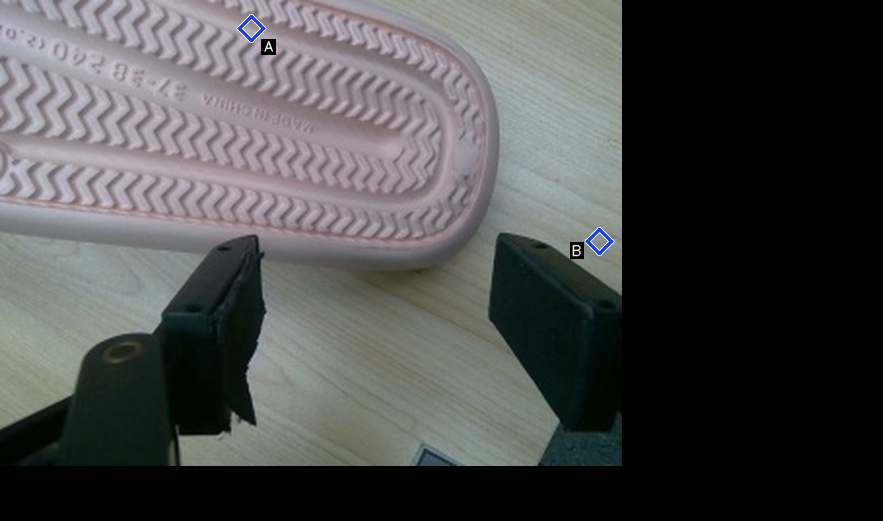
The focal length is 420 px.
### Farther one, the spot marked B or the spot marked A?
the spot marked B

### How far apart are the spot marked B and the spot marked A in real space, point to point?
15.9 centimetres

